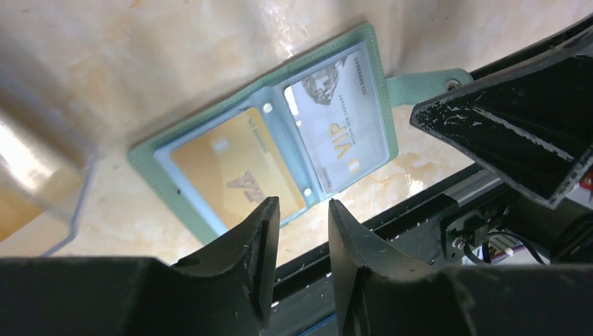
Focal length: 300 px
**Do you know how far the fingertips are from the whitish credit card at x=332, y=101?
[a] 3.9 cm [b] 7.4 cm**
b

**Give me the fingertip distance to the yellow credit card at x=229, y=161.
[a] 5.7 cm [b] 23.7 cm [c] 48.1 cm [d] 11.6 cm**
a

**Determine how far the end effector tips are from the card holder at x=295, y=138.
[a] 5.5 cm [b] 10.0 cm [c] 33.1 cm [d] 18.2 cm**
a

